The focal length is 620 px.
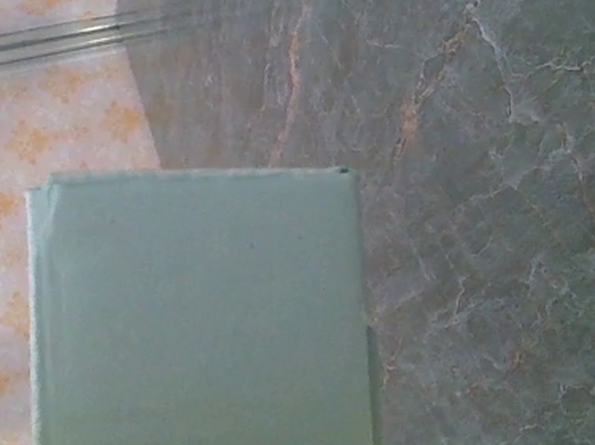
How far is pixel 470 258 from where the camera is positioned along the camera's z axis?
0.887 ft

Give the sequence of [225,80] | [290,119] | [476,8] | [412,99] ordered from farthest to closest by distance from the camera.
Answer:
[225,80] → [290,119] → [412,99] → [476,8]

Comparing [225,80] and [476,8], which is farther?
[225,80]

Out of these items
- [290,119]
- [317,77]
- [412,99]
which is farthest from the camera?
[290,119]

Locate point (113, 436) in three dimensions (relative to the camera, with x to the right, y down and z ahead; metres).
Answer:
(-0.022, 0.026, 0.071)

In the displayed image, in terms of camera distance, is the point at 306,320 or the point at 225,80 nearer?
the point at 306,320

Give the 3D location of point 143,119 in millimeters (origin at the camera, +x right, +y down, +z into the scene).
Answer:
(-208, -139, 830)

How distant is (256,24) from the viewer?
1.324ft

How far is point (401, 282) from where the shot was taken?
0.326 metres

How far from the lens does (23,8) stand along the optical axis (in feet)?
2.350

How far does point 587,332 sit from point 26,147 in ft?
2.356

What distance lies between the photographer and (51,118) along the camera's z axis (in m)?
0.787

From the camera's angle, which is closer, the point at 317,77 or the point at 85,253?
the point at 85,253

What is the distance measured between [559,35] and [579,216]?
58 millimetres

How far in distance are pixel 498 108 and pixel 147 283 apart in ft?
0.619

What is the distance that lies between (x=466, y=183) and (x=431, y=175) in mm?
22

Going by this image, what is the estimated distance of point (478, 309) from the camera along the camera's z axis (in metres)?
0.275

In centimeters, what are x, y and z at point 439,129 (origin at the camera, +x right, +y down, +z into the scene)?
(5.8, -3.8, 26.7)

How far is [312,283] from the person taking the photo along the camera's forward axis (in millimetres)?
77

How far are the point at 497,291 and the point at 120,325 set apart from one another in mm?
213

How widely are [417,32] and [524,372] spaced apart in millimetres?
144

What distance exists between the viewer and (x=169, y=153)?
0.728m

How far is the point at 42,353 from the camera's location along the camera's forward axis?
71 mm
